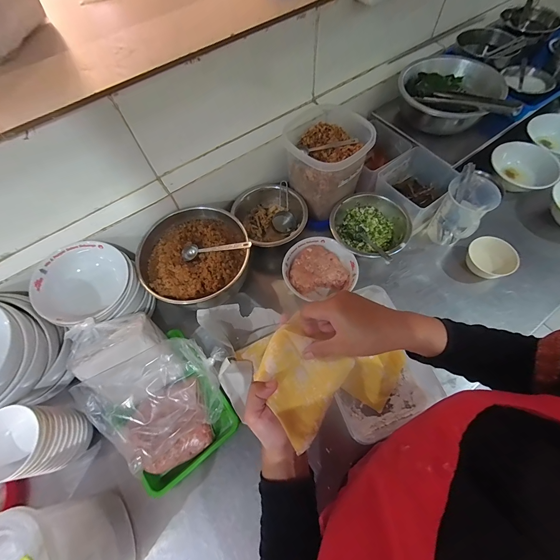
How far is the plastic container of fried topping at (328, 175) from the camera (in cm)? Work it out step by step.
Opposite edges: (327, 105), (327, 219)
Actual size ≈ 25.5 cm
Size in the image = 219 - 105 = 114 px
Focal length ≈ 280 px
Depth = focal length · actual size / size in the image = 280 · 25.5 / 114 = 62.6 cm
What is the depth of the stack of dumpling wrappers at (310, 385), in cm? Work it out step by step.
Opposite edges: (350, 357), (297, 455)
Actual size ≈ 13.4 cm
Size in the image = √((350 - 297)² + (455 - 357)²) = 111 px
Depth = focal length · actual size / size in the image = 280 · 13.4 / 111 = 33.8 cm
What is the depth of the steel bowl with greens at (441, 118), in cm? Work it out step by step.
Opposite edges: (398, 92), (508, 92)
Actual size ≈ 24.9 cm
Size in the image = 508 - 398 = 110 px
Depth = focal length · actual size / size in the image = 280 · 24.9 / 110 = 63.4 cm
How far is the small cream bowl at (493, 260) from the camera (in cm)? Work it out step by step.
Opposite edges: (465, 258), (519, 258)
Actual size ≈ 11.3 cm
Size in the image = 519 - 465 = 54 px
Depth = focal length · actual size / size in the image = 280 · 11.3 / 54 = 58.6 cm
